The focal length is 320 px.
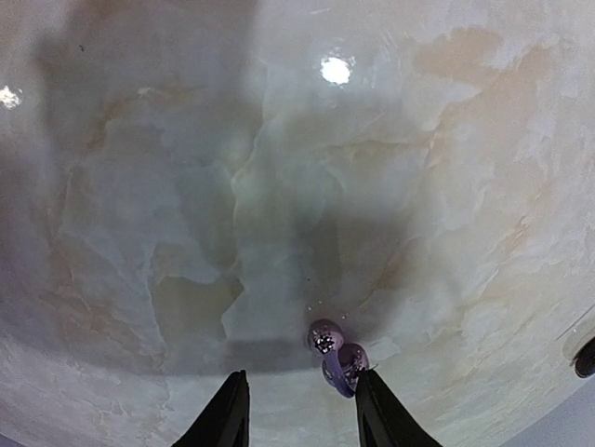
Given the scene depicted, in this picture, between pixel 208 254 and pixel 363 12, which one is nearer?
pixel 363 12

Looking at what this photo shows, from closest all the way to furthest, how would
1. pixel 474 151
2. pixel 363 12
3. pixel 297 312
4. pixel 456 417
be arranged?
pixel 363 12 → pixel 474 151 → pixel 297 312 → pixel 456 417

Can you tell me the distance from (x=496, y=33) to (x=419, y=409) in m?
0.201

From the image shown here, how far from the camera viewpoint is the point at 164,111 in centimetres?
6.7

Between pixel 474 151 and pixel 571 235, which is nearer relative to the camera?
pixel 474 151

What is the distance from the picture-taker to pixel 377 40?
0.065m

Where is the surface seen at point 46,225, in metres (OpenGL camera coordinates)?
(-0.078, -0.001, -0.076)

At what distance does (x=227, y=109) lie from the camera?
69 millimetres

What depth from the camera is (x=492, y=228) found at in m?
0.098

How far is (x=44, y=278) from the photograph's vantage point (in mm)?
86

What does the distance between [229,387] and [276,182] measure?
0.058 metres

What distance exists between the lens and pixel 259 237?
8.8 centimetres

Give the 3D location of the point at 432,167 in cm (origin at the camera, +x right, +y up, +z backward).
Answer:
(3.8, 1.5, -8.3)

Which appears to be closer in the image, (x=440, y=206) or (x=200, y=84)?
(x=200, y=84)

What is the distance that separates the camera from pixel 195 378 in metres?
0.121

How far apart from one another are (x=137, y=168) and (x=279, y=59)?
0.145 feet

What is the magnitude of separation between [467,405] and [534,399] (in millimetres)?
136

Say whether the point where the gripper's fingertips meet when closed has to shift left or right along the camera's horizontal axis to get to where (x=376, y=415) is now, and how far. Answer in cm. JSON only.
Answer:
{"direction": "right", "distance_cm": 1.8}

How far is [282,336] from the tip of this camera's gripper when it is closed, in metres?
0.022

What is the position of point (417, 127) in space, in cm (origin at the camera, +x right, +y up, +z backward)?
(3.1, 2.5, -7.7)

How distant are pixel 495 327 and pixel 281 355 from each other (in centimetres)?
10.7

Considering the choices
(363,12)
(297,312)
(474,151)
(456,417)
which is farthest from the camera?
(456,417)

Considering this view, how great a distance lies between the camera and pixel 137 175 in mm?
74

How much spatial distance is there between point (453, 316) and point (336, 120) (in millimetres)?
97

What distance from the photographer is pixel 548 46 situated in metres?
0.066

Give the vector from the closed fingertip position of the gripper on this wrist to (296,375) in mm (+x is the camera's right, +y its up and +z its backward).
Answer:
(-3, -13, -33)

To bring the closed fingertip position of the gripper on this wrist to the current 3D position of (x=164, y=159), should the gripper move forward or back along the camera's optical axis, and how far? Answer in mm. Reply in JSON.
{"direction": "back", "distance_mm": 20}
